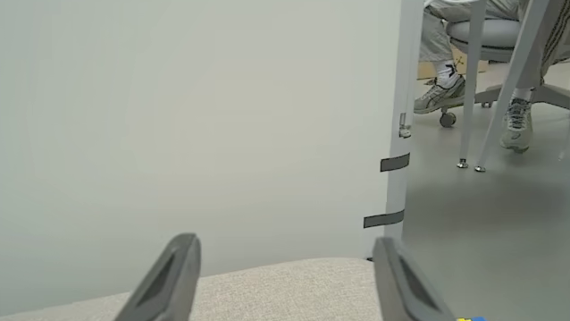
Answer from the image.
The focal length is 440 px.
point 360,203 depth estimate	0.659 m
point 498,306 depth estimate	0.918 m
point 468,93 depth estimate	1.499 m
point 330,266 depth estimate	0.465 m
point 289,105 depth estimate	0.580 m
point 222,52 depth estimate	0.537 m
